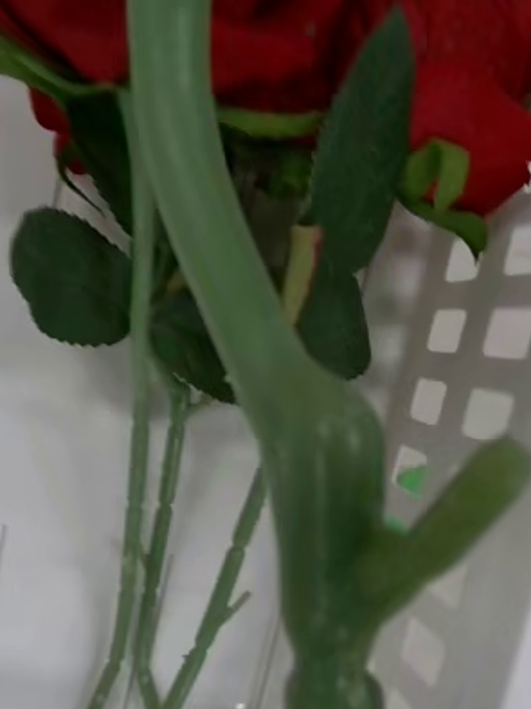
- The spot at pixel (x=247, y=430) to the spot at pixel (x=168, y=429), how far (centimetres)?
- 2.9 centimetres
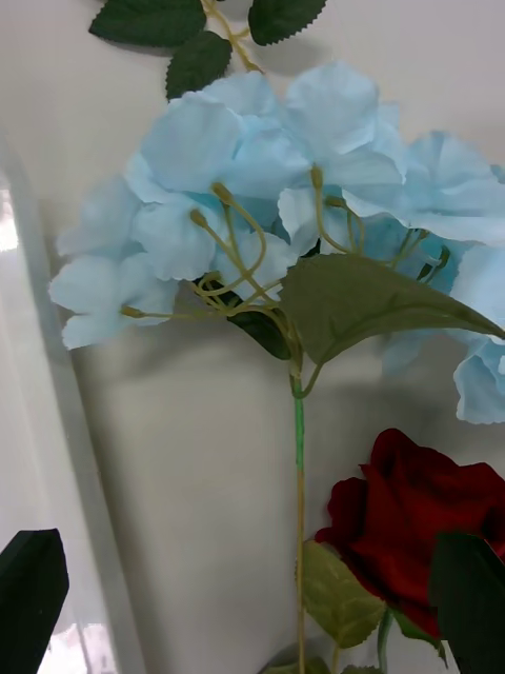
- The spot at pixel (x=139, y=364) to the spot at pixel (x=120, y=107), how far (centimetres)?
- 13.5 centimetres
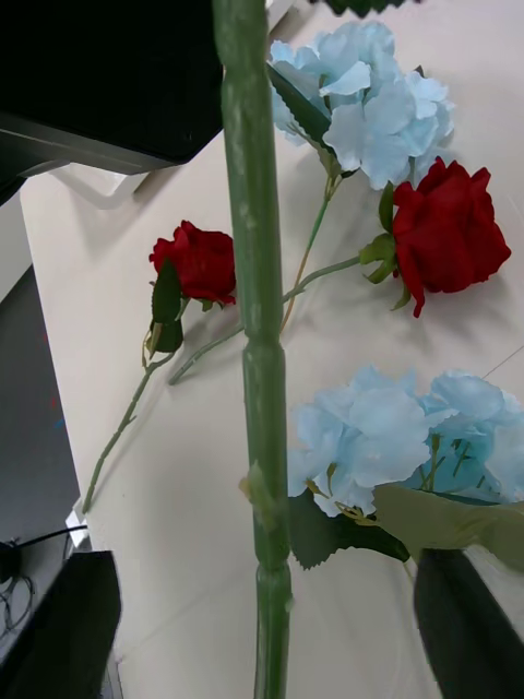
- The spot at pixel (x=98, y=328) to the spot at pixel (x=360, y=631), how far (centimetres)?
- 42.4 centimetres
